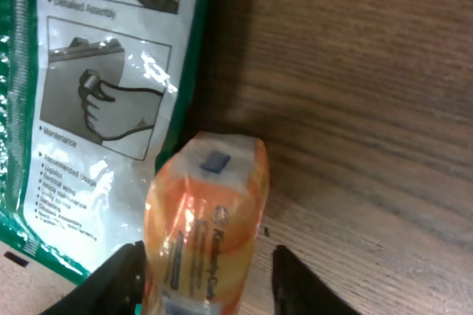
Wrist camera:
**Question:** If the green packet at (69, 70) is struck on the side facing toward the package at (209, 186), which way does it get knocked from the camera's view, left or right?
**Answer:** Left.

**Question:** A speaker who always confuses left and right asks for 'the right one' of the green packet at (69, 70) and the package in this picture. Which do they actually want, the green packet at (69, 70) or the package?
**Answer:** The green packet.

